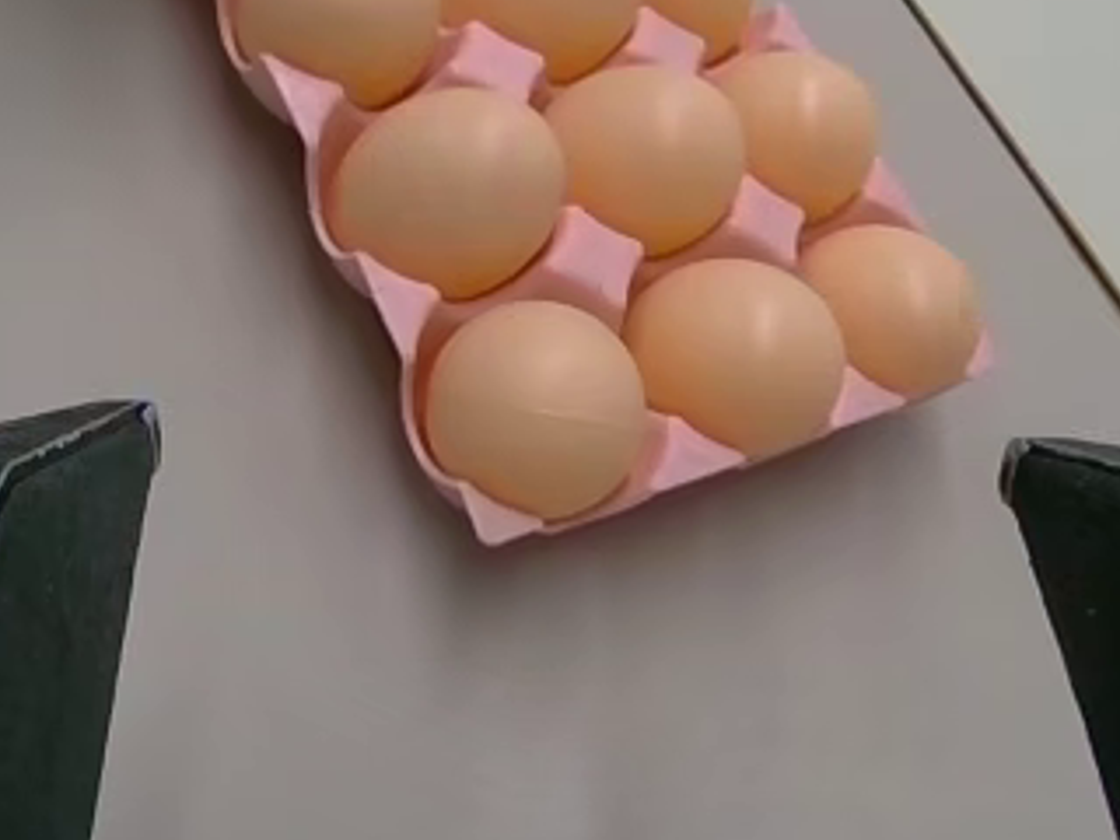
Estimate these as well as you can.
How much jaw opening does the smooth pale orange egg at x=740, y=351 require? Roughly is fine.
=> 4 cm
How far is the smooth pale orange egg at x=740, y=351 from me, looking through this camera? Roughly is fine.
=> 26 cm
